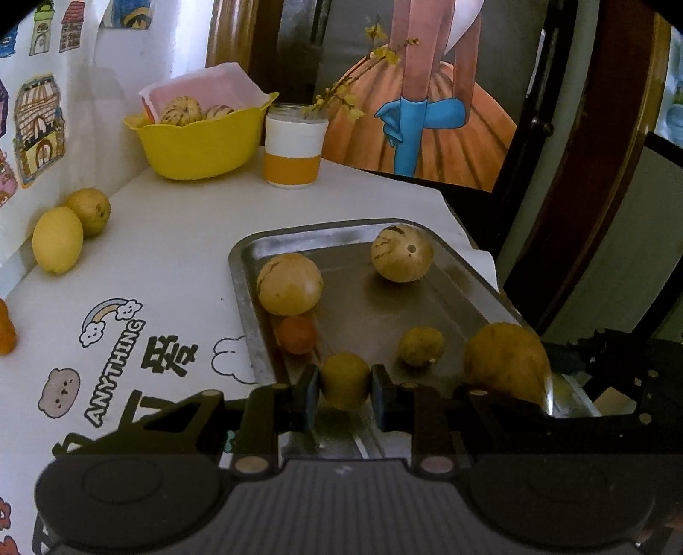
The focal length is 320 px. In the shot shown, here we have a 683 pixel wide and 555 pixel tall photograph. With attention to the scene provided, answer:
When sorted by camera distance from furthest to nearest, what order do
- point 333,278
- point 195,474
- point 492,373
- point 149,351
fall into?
1. point 333,278
2. point 149,351
3. point 492,373
4. point 195,474

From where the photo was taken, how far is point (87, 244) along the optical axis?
24.3 cm

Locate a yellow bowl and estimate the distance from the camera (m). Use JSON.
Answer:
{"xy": [200, 145], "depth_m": 0.322}

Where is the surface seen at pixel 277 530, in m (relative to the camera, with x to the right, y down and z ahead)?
(-0.011, 0.039, 0.040)

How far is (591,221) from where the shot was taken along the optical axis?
0.616 meters

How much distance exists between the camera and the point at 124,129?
0.321m

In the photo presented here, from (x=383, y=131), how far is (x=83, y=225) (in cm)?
70.6

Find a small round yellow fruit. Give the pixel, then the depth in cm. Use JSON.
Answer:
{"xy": [344, 380], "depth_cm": 12.7}

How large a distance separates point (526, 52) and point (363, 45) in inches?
19.08

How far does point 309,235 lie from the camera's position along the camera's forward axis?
0.292m

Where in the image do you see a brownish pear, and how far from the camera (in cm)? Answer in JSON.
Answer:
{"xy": [89, 211], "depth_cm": 22.6}

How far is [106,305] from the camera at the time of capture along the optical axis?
0.195 meters

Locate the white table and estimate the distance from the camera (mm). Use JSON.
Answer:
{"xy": [170, 256], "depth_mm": 254}

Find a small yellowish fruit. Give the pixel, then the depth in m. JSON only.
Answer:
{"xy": [420, 347], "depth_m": 0.193}

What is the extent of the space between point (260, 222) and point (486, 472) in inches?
12.44

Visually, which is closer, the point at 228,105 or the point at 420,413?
the point at 420,413

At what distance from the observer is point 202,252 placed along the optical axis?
26.7 cm

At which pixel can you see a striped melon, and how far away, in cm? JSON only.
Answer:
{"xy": [289, 284], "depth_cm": 20.8}

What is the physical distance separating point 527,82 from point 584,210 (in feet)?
1.343

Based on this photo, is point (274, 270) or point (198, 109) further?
point (198, 109)

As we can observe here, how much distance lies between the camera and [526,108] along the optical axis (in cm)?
70.5

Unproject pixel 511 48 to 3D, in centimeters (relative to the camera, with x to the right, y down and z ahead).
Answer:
(46.4, -67.5, 57.9)

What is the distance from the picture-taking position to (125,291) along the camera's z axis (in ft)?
0.692
